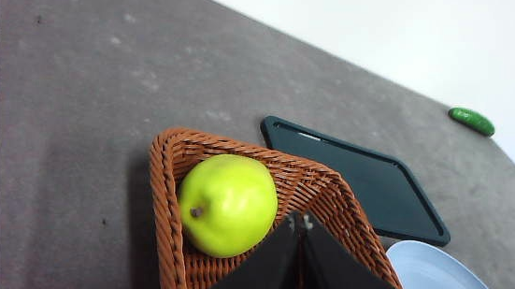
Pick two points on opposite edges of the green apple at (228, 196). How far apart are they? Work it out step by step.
True size ~ 7.2 cm
Edge pixels: (228, 154), (228, 257)
Size in the image = 257 - 154 = 103 px
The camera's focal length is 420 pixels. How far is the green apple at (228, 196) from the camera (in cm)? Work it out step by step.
Distance = focal length * true size / size in the image = 420 * 7.2 / 103 = 29.4 cm
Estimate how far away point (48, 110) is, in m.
0.356
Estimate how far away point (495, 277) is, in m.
0.581
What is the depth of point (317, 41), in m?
0.875
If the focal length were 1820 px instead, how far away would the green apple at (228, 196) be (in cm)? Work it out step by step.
Distance = focal length * true size / size in the image = 1820 * 7.2 / 103 = 127.2 cm
